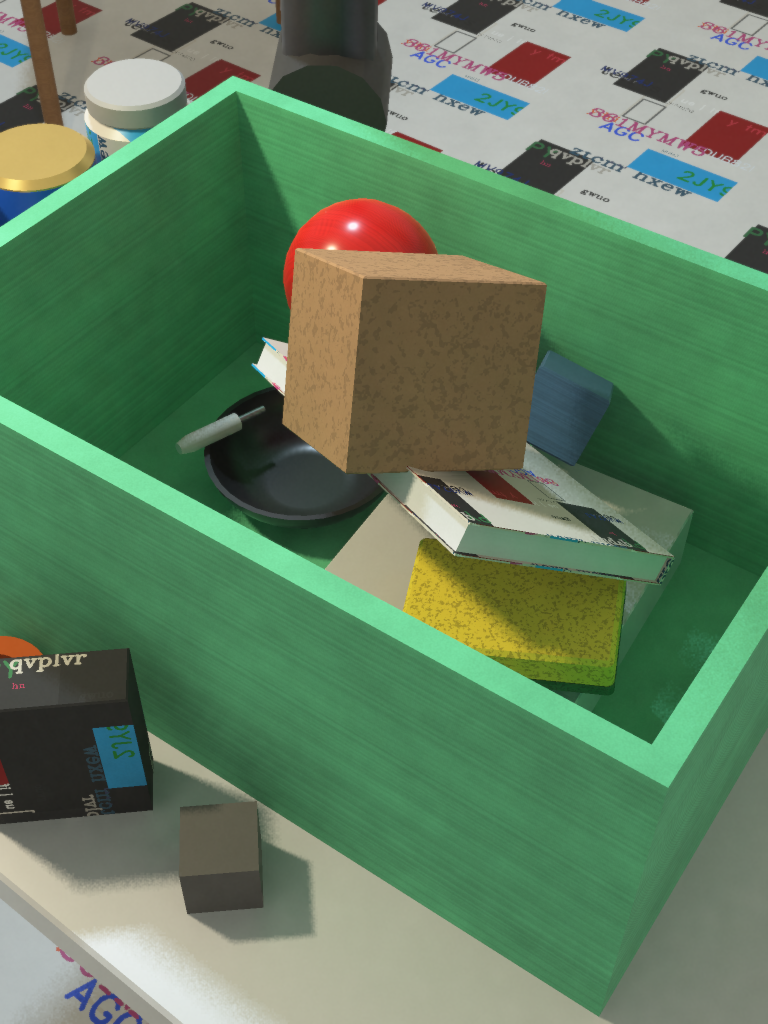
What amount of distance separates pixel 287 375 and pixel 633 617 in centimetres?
20.0

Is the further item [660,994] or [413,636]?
[660,994]

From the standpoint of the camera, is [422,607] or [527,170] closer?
[422,607]

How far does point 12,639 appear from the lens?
2.075 feet

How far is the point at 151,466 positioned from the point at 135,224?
0.138 metres

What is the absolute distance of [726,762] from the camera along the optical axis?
0.526 metres

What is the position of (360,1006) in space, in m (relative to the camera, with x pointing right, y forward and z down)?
(-0.009, 0.531, 0.197)

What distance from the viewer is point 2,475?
0.543 m

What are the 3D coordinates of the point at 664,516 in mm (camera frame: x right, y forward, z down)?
(138, 656, 2)

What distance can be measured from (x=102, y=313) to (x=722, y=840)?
391mm

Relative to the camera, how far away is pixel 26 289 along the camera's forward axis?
61.9cm

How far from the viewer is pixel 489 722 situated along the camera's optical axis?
44.2 centimetres

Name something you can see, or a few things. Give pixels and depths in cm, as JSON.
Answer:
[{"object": "plug", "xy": [215, 431], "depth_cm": 70.1}, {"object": "sponge", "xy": [523, 616], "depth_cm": 57.1}]

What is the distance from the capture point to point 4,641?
632mm

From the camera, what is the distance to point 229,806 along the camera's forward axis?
1.826 ft

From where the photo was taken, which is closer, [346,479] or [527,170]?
[346,479]

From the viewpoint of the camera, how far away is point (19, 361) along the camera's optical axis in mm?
637

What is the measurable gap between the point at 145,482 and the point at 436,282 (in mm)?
132
